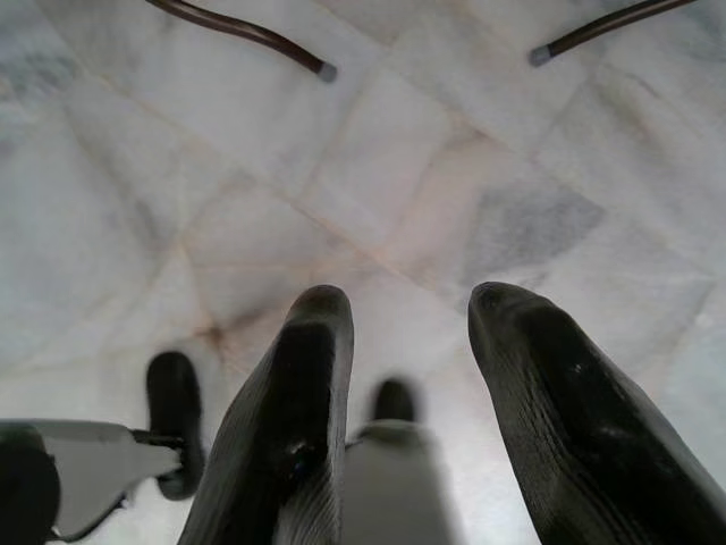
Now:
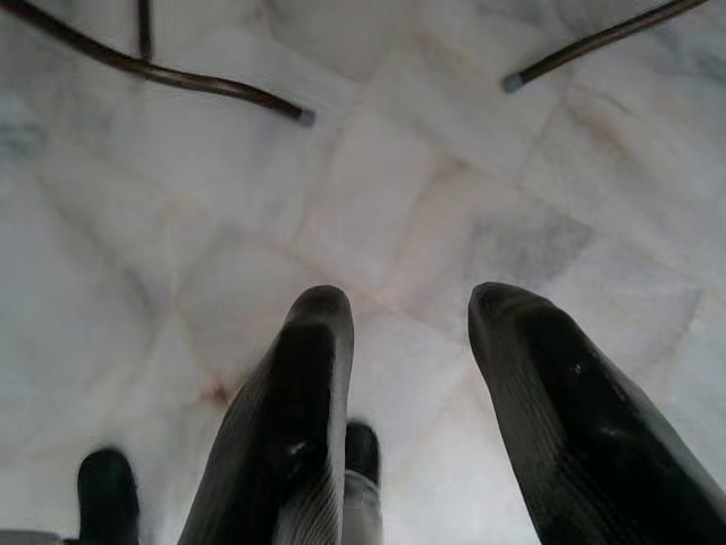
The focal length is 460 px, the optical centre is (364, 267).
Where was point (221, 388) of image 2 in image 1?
[217, 328]
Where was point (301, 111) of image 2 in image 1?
[323, 65]
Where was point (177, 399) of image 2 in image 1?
[173, 332]
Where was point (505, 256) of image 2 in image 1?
[512, 227]
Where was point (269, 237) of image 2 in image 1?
[278, 186]
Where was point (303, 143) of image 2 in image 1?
[322, 97]
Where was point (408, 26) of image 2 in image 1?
out of view
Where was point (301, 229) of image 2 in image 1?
[310, 181]
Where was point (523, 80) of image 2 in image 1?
[551, 53]
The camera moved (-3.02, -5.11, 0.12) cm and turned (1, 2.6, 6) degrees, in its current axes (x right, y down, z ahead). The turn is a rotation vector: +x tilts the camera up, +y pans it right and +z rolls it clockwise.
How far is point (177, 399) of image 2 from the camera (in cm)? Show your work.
In image 1: (173, 332)
Lens distortion: small
Corrected for the turn = (173, 332) rotated by (-1, -2.6, -6) degrees = (156, 363)
Parallax in y = 363 - 399 = -36 px
Pixels from centre = 363 - 267 = 96 px
Depth = (focal length · move down - pixels from centre · move ahead) / parallax = (460 · (-5.11) - 96 · 0.12) / (-36) = (-2350.6 - 11.52) / (-36) = -2362.12 / (-36) = 65.6 cm
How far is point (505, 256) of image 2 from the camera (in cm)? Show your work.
In image 1: (512, 227)
Lens distortion: small
Corrected for the turn = (512, 227) rotated by (-1, -2.6, -6) degrees = (485, 222)
Parallax in y = 222 - 256 = -34 px
Pixels from centre = 222 - 267 = -45 px
Depth = (focal length · move down - pixels from centre · move ahead) / parallax = (460 · (-5.11) - (-45) · 0.12) / (-34) = (-2350.6 - (-5.4)) / (-34) = -2345.2 / (-34) = 69.0 cm
